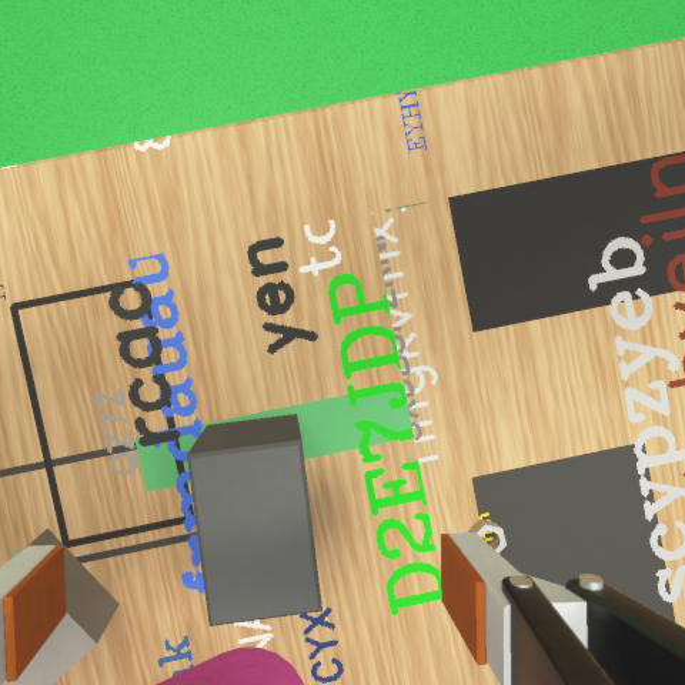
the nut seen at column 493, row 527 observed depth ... 23 centimeters
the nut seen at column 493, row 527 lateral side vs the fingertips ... Right
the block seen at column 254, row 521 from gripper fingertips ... 3 centimeters
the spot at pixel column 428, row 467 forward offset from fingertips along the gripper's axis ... 8 centimeters
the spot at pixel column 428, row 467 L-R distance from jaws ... Right 7 centimeters
